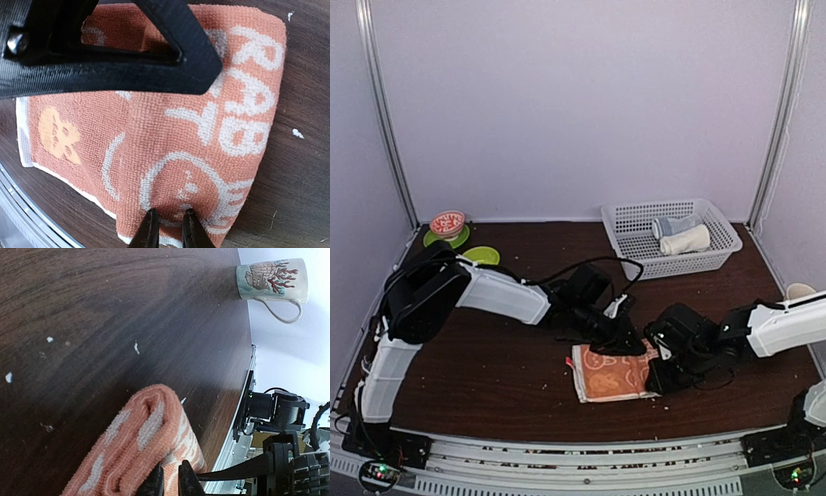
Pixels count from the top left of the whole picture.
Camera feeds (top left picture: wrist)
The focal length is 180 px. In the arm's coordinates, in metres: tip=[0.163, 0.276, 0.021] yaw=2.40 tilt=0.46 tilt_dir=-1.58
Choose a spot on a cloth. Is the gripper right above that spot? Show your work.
Cloth: pixel (170, 155)
Where the gripper would land: (170, 216)
Offset right in the picture ≈ 0.004 m
Offset up in the picture ≈ 0.042 m
Picture right, in the arm's axes = (cos(yaw), sin(yaw)) = (cos(2.40), sin(2.40)) = (-0.737, 0.675)
Picture up, in the arm's axes = (-sin(yaw), cos(yaw)) = (-0.675, -0.737)
Move = offset right · picture right + offset up · picture up = 0.004 · (-0.737, 0.675) + 0.042 · (-0.675, -0.737) = (-0.031, -0.028) m
Goal = tip + move = (0.163, 0.276) + (-0.031, -0.028) = (0.132, 0.248) m
Distance to move = √((-0.031)² + (-0.028)²) = 0.042 m
Lined up (within 0.02 m)? 0.042 ≥ 0.02, so no
